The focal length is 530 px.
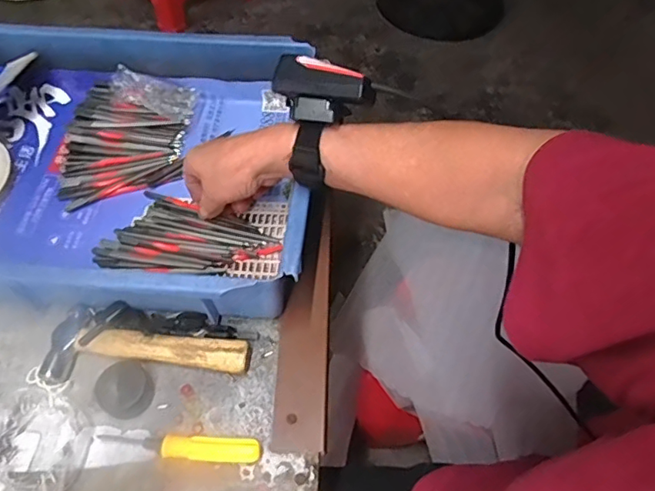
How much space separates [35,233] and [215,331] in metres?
0.202

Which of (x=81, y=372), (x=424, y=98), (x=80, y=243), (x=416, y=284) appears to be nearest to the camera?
(x=81, y=372)

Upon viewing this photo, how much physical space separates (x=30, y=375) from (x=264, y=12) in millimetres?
1667

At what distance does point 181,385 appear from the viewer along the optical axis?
1.362ft

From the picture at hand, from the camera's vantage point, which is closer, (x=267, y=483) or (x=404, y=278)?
(x=267, y=483)

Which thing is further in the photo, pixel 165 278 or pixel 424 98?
pixel 424 98

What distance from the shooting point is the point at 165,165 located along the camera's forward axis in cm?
52.0

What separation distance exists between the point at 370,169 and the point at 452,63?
142.8 cm

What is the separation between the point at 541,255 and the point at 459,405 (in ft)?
1.919

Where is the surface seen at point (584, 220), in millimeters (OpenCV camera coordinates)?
(126, -12, 256)

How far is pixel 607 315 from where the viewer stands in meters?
0.236

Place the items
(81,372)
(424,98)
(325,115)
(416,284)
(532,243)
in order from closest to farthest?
(532,243), (325,115), (81,372), (416,284), (424,98)

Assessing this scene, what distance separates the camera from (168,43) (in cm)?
53.9

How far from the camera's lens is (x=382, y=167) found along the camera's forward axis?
14.04 inches

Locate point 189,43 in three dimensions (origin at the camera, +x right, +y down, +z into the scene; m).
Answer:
(-0.141, -0.207, 0.536)

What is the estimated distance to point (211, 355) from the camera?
410 mm

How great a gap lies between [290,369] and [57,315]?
0.664 feet

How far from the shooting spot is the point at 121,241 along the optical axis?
1.538 ft

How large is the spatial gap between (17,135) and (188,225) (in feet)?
0.774

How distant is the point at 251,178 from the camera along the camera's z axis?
0.406m

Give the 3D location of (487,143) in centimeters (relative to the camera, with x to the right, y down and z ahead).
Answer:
(9.8, -6.2, 32.0)

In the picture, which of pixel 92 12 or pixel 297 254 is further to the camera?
pixel 92 12

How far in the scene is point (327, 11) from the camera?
2.016m
